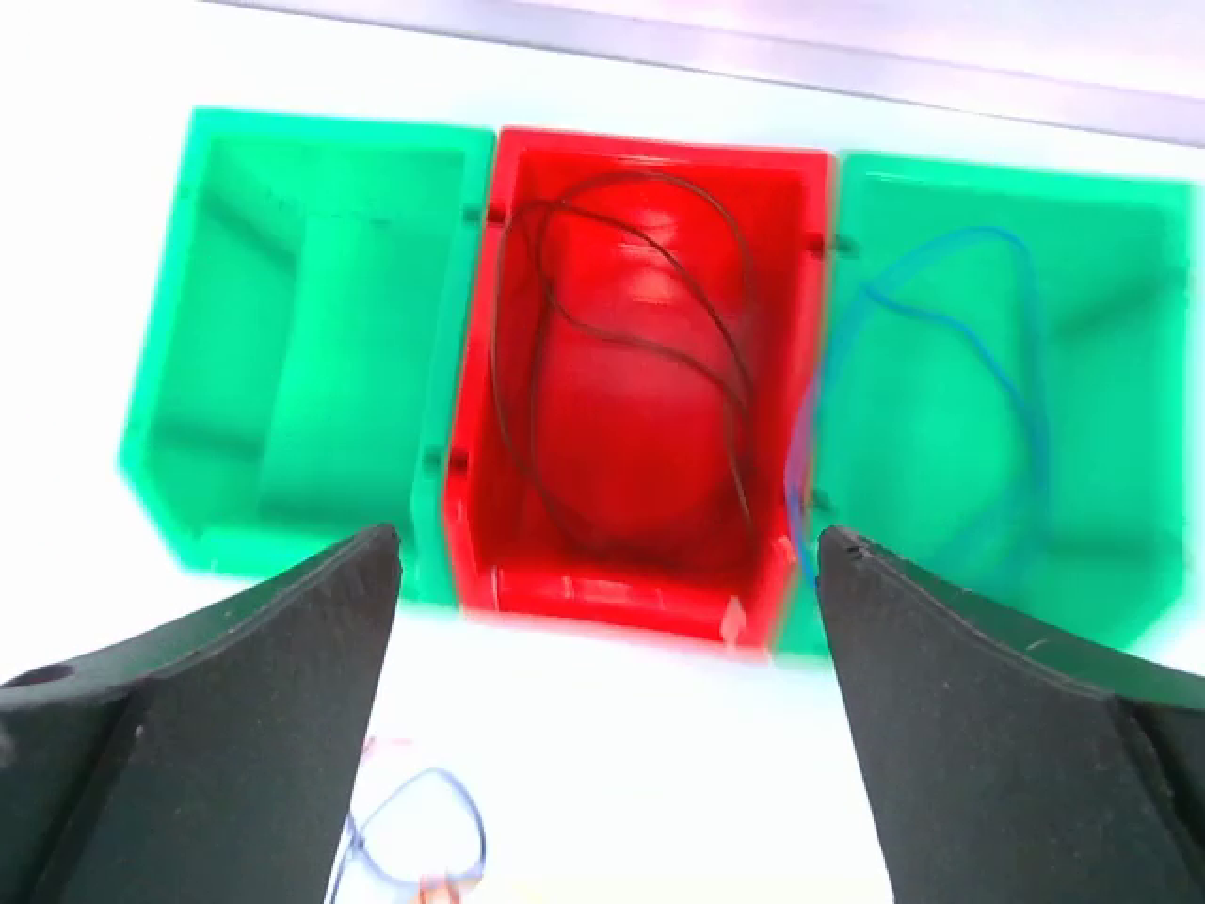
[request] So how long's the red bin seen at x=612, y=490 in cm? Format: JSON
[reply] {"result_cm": 17.8}
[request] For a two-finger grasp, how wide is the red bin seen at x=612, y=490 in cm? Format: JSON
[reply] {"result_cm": 11.6}
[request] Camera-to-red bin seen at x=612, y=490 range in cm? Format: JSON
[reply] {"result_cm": 32.2}
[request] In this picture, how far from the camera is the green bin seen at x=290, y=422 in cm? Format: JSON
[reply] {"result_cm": 34.0}
